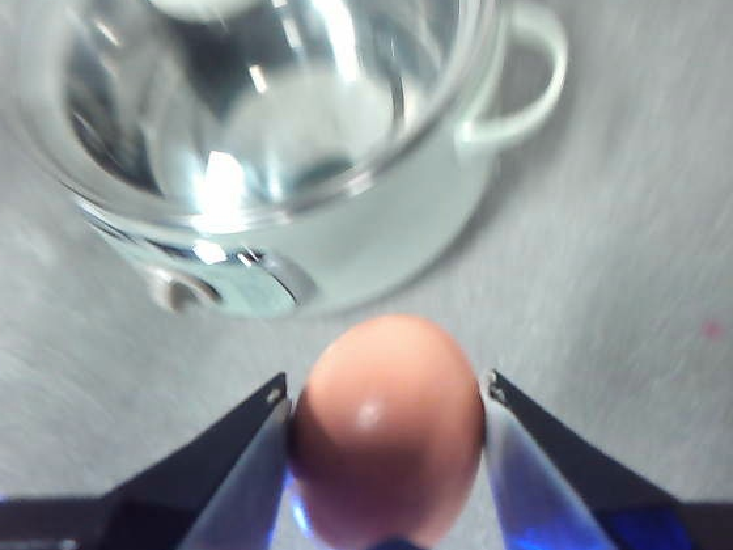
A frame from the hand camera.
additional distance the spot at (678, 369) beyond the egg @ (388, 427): 216 millimetres.
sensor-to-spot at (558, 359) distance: 340 millimetres.
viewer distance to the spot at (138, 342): 388 millimetres.
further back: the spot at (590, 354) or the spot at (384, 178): The spot at (590, 354).
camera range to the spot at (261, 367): 370 millimetres.
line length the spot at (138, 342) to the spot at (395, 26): 258 millimetres.
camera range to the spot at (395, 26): 363 millimetres.
